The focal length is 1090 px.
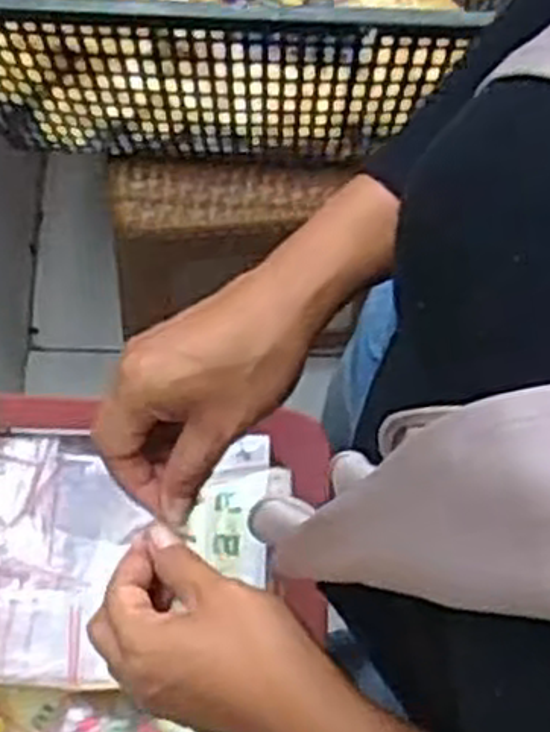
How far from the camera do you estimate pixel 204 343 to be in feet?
1.57

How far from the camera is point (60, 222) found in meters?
1.37

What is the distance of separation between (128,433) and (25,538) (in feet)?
0.78

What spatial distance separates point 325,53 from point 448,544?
540mm

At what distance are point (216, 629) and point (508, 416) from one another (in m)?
0.22

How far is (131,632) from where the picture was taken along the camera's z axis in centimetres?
46.4

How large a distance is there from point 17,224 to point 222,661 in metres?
0.98

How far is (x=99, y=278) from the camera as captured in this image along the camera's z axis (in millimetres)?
1412

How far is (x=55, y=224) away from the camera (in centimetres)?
137.1

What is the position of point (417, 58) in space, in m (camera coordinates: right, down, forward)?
(0.098, -0.214, 0.760)

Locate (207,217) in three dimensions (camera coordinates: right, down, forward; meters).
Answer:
(-0.061, -0.134, 0.988)

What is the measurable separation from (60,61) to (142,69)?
2.31 inches

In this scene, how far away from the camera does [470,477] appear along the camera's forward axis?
0.931 ft

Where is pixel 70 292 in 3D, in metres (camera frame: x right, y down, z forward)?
(-0.264, -0.095, 1.408)

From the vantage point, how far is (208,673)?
450 mm

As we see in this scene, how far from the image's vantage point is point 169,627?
0.46m

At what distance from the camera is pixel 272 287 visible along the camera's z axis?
0.48 metres
